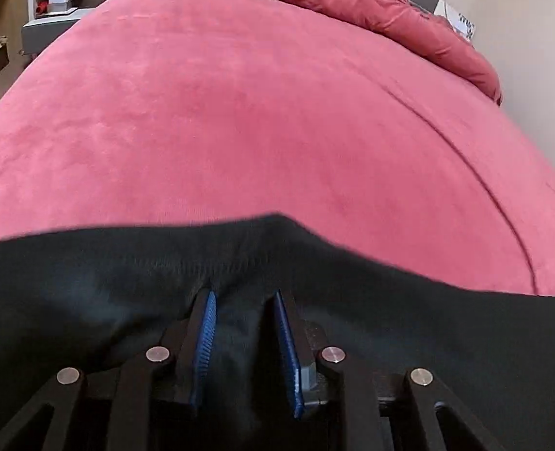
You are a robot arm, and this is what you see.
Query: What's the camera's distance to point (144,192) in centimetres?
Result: 15.4
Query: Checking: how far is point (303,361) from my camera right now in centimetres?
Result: 7.5
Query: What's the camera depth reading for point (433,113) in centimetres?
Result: 41.9
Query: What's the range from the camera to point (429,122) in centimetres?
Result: 37.6
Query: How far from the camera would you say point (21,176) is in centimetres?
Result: 13.9
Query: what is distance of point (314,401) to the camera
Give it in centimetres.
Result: 6.4
